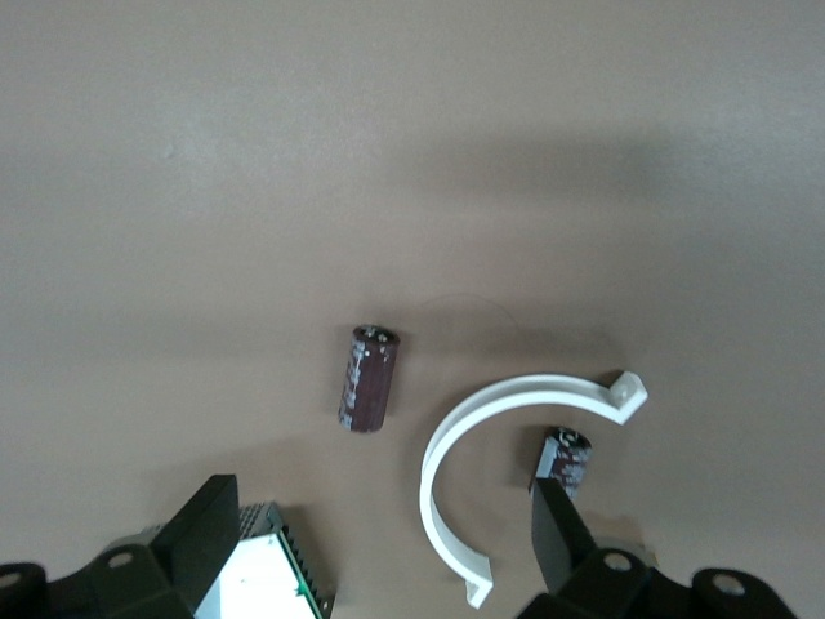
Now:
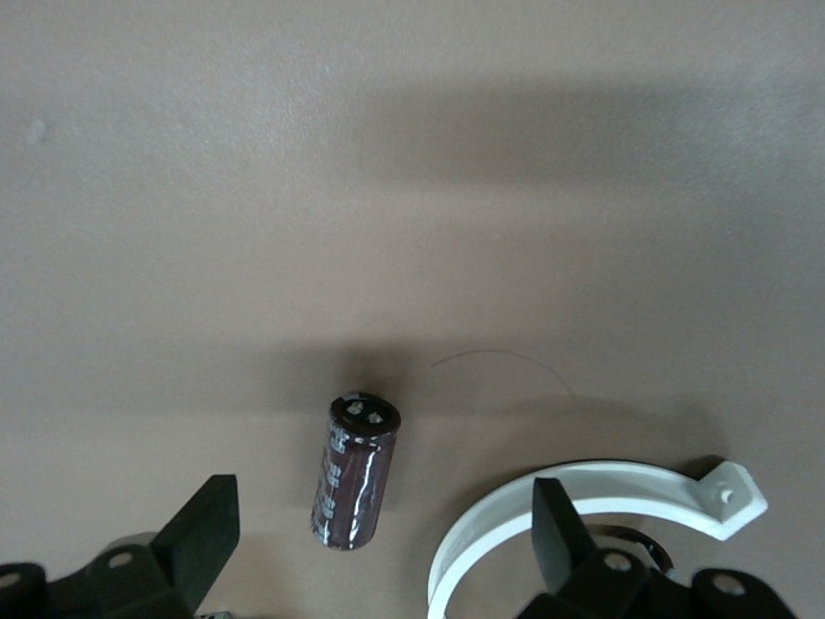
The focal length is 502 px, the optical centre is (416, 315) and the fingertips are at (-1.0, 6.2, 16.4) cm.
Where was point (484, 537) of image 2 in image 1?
[458, 423]
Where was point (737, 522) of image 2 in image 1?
[629, 409]
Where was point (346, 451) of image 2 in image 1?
[363, 359]
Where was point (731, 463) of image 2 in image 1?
[628, 373]
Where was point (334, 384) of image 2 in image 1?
[354, 320]
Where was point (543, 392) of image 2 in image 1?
[497, 324]
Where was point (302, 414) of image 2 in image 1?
[331, 343]
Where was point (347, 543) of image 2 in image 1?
[364, 427]
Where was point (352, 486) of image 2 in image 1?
[368, 384]
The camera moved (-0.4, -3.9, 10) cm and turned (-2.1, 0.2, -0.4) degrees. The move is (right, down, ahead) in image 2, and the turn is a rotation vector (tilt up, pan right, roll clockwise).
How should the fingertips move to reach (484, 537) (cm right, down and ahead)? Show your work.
Match in image 1: (458, 423)
Lens distortion: small
Corrected for the turn = (458, 423) rotated by (2.1, -0.2, 0.4) degrees = (455, 404)
Disparity in y = 404 − 537 = -133 px
Pixels from centre = 404 − 315 = 89 px
Depth = (focal length × move down − pixels from centre × move ahead) / disparity = (502 × (-3.9) − 89 × 10) / (-133) = (-1957.8 − 890) / (-133) = -2847.8 / (-133) = 21.4 cm
Right of the camera = (x − centre x) × depth / focal length = (484 − 416) × 21.4 / 502 = 2.9 cm
Down from the camera = (y − centre y) × depth / focal length = (537 − 315) × 21.4 / 502 = 9.5 cm
Offset = (right, down, depth) − fingertips = (2.9, 9.5, 21.4) − (-1.0, 6.2, 16.4) = (3.9, 3.3, 5.0) cm
If I closed now, would that point be between the fingertips? no
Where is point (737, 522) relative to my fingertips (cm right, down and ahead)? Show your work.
Match in image 1: (629, 409)
Lens distortion: small
Corrected for the turn = (629, 409) rotated by (2.1, -0.2, 0.4) degrees = (625, 391)
Disparity in y = 391 − 522 = -131 px
Pixels from centre = 391 − 315 = 76 px
Depth = (focal length × move down − pixels from centre × move ahead) / disparity = (502 × (-3.9) − 76 × 10) / (-131) = (-1957.8 − 760) / (-131) = -2717.8 / (-131) = 20.7 cm
Right of the camera ≈ 13.4 cm
Down from the camera ≈ 8.7 cm
Offset = (right, down, depth) − fingertips = (13.4, 8.7, 20.7) − (-1.0, 6.2, 16.4) = (14.4, 2.5, 4.3) cm
If I closed now, would that point be between the fingertips? no
